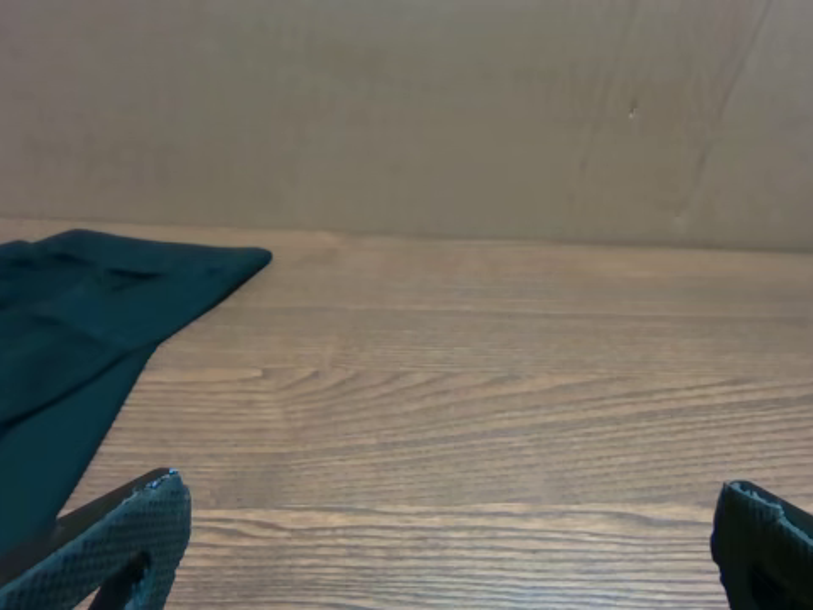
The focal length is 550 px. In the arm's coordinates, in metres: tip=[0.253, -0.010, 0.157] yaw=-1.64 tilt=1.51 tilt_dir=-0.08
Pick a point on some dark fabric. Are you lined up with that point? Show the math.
Dark fabric: at (44, 316)
Where the gripper would land if lowered vertically: below the image
Gap right in the image ≈ -0.287 m
Gap up in the image ≈ 0.275 m
Image right, in the arm's axes = (cos(yaw), sin(yaw)) = (cos(-1.64), sin(-1.64)) = (-0.069, -0.998)
Image up, in the arm's axes = (-sin(yaw), cos(yaw)) = (0.998, -0.069)
Move = gap right · image right + gap up · image up = -0.287 · (-0.069, -0.998) + 0.275 · (0.998, -0.069) = (0.294, 0.267) m
Target = tip + move = (0.253, -0.010) + (0.294, 0.267) = (0.547, 0.257) m
Length of the move = √(0.294² + 0.267²) = 0.397 m
Lined up (within 0.02 m)? 0.397 ≥ 0.02, so no
